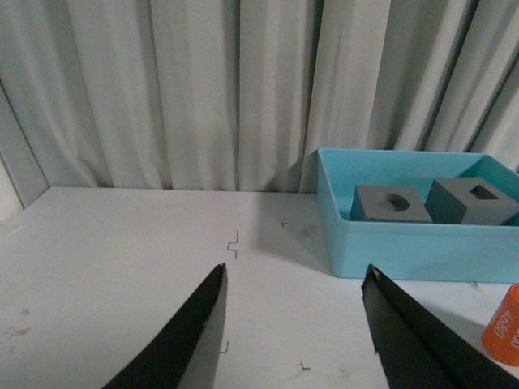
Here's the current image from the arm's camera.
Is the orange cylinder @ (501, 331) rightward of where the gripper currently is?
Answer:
yes
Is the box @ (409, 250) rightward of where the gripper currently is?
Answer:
yes
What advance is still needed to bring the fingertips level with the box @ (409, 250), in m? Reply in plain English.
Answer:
Along where the gripper points, the separation between its tips and the box @ (409, 250) is 0.256 m.
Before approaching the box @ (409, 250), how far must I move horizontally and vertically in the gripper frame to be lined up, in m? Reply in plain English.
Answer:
The in-plane displacement from the gripper axis to the box @ (409, 250) amounts to 0.190 m to the right and 0.202 m down.
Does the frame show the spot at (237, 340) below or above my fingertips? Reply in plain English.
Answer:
The spot at (237, 340) appears below the fingertips in the frame.
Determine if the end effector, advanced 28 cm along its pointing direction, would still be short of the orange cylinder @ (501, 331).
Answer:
no
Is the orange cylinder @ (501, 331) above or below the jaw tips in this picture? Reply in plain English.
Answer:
In the picture, the orange cylinder @ (501, 331) is below the jaw tips.
